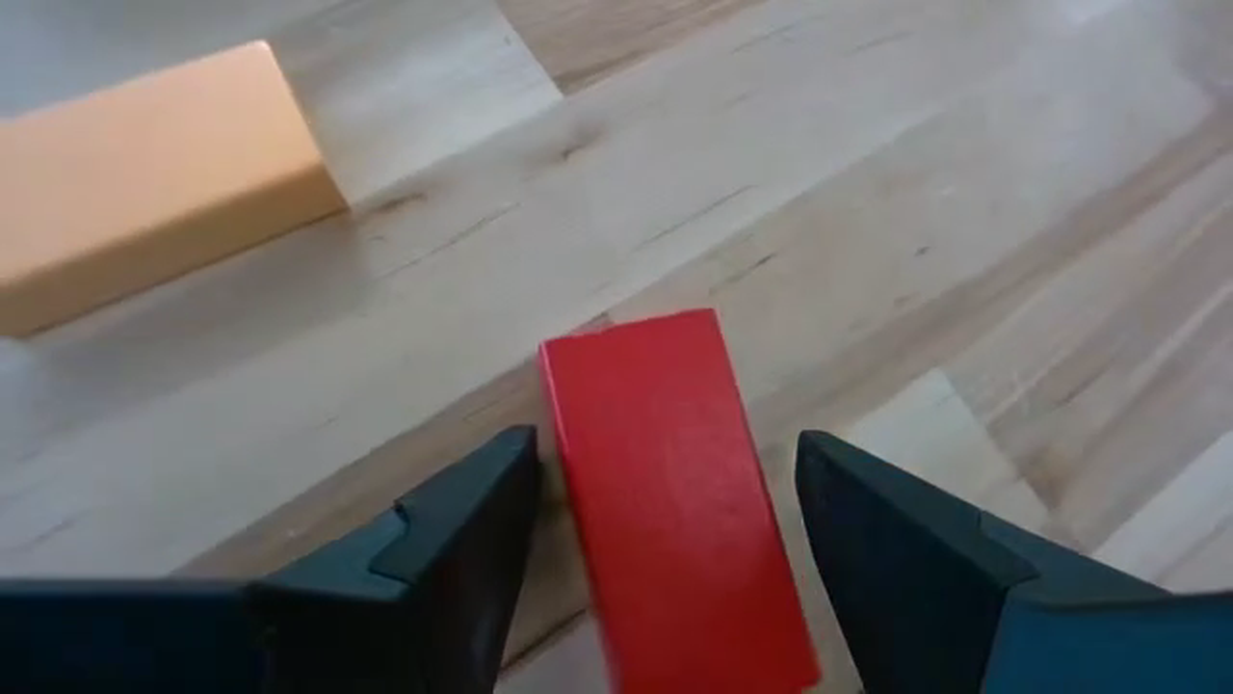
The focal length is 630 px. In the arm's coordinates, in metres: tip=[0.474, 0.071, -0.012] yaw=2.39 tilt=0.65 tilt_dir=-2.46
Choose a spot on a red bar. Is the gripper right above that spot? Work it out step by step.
Red bar: pixel (673, 504)
Where the gripper would land: (678, 461)
Gap right in the picture ≈ -0.005 m
Gap up in the picture ≈ -0.008 m
Picture right, in the arm's axes = (cos(yaw), sin(yaw)) = (cos(2.39), sin(2.39)) = (-0.731, 0.683)
Picture up, in the arm's axes = (-sin(yaw), cos(yaw)) = (-0.683, -0.731)
Move = gap right × picture right + gap up × picture up = -0.005 × (-0.731, 0.683) + (-0.008) × (-0.683, -0.731) = (0.009, 0.002) m
Target = tip + move = (0.474, 0.071) + (0.009, 0.002) = (0.483, 0.073) m
Length of the move = √(0.009² + 0.002²) = 0.009 m
Lined up (within 0.02 m)? 0.009 < 0.02, so yes
